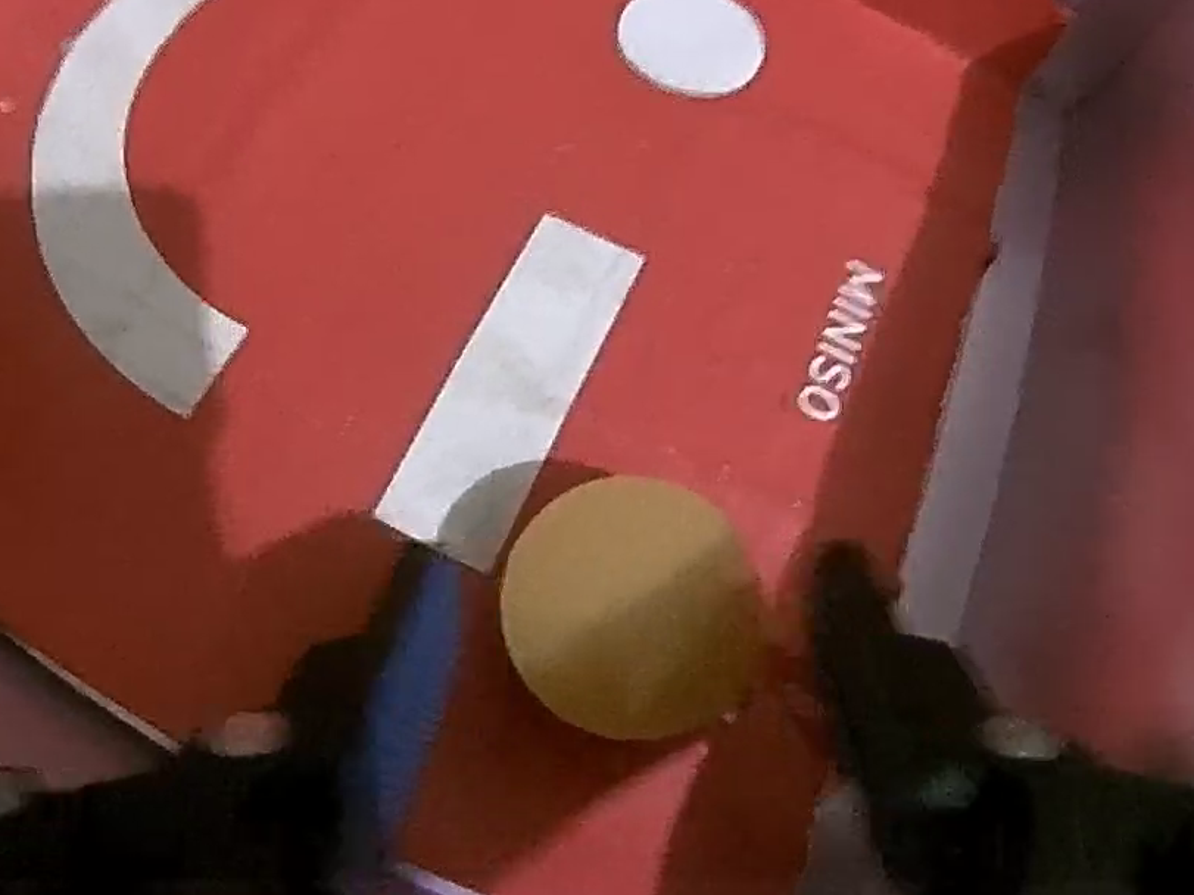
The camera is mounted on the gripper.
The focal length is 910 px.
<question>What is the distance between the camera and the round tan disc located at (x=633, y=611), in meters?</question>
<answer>0.122</answer>
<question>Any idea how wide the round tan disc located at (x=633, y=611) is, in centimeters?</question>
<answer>3.8</answer>
